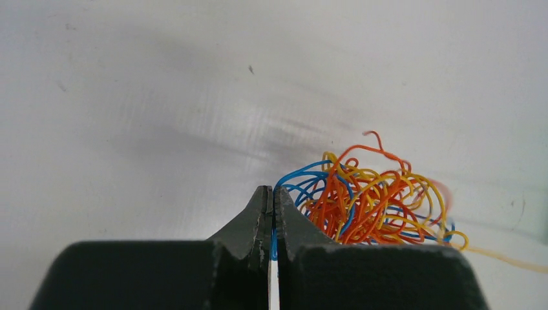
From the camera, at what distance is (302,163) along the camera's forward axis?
0.785 ft

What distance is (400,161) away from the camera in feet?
0.851

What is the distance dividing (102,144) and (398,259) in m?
0.223

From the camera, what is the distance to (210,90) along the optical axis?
0.704 feet

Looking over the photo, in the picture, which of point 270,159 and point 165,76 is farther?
point 270,159

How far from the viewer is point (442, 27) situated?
0.254 metres

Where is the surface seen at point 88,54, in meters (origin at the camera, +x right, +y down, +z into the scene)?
(-0.134, -0.072, 0.194)

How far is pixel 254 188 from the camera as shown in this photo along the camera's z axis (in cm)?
23.3

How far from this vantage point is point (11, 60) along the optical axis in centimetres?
18.4

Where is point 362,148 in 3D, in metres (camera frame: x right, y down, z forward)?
(0.076, -0.008, 0.250)

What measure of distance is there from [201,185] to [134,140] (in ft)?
0.197

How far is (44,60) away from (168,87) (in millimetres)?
83

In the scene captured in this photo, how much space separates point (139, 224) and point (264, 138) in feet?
0.389

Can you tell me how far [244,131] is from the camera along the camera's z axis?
8.83 inches

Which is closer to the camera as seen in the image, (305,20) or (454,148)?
(305,20)

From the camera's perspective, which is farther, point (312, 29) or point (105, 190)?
point (312, 29)

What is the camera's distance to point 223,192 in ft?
0.745

